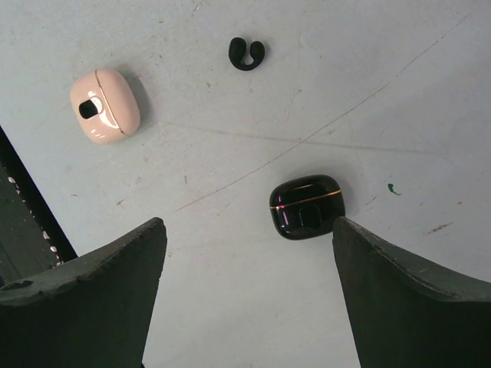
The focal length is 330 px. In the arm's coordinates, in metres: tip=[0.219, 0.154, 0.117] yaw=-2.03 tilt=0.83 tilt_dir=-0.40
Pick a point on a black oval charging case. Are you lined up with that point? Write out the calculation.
Black oval charging case: pixel (306, 201)
Spot straight below the gripper: (259, 198)
Gap right in the picture ≈ 0.034 m
Gap up in the picture ≈ 0.000 m
Picture right, in the arm's axes = (cos(yaw), sin(yaw)) = (cos(-2.03), sin(-2.03)) = (-0.443, -0.896)
Picture up, in the arm's axes = (-sin(yaw), cos(yaw)) = (0.896, -0.443)
Move = gap right × picture right + gap up × picture up = 0.034 × (-0.443, -0.896) + 0.000 × (0.896, -0.443) = (-0.015, -0.030) m
New position = tip + move = (0.219, 0.154) + (-0.015, -0.030) = (0.204, 0.124) m
Distance to move = √((-0.015)² + (-0.030)²) = 0.034 m
Lined up (within 0.02 m)? 0.034 ≥ 0.02, so no
